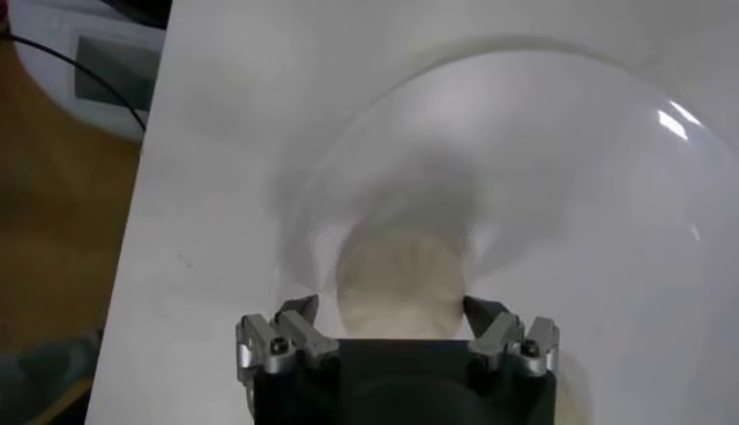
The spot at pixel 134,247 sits 24.9 centimeters from the camera.
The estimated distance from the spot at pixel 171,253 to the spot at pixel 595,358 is 29.2 centimeters.
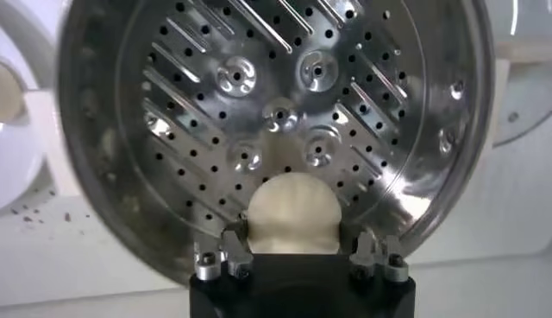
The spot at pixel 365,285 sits 13.7 centimeters from the camera.
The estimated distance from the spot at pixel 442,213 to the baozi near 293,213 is 12.3 centimeters.
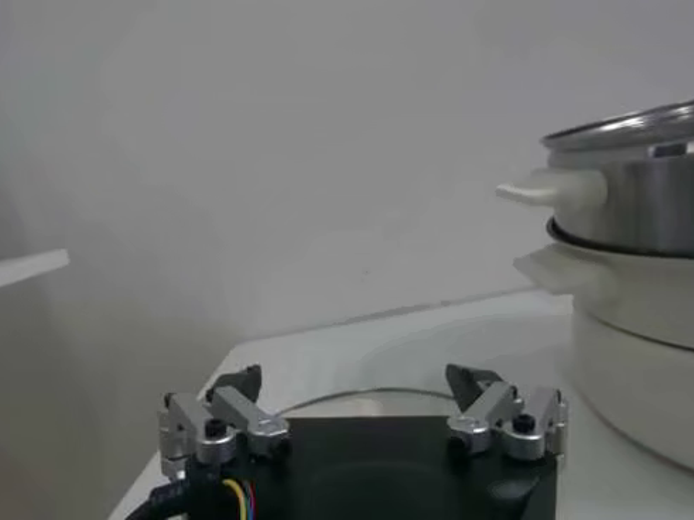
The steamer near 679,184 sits 24.6 centimeters from the camera.
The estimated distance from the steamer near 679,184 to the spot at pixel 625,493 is 18.9 centimeters.
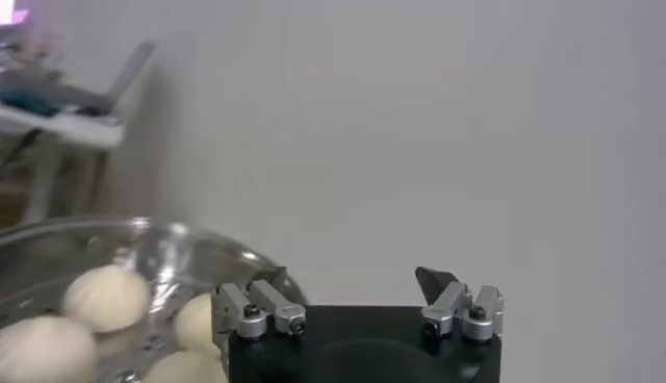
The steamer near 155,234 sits 44.3 centimeters from the camera.
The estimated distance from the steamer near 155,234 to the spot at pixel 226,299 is 33.5 centimeters.
